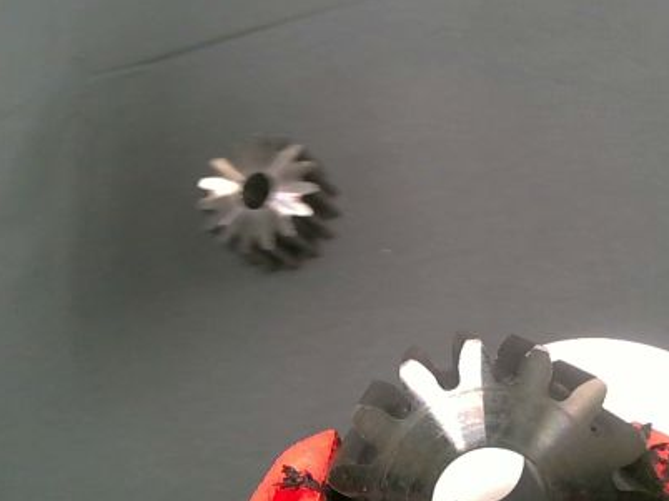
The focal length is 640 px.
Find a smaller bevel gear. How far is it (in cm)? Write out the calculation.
Position in the image: (268, 203)
Endpoints: (244, 147), (296, 265)
Apparent size = sqrt((296 - 244)^2 + (265 - 147)^2) = 129 px
Actual size: about 5.1 cm
Depth = focal length * actual size / apparent size = 640 * 5.1 / 129 = 25.3 cm
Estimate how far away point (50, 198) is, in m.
0.308
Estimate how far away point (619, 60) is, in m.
0.255
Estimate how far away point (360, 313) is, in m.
0.258
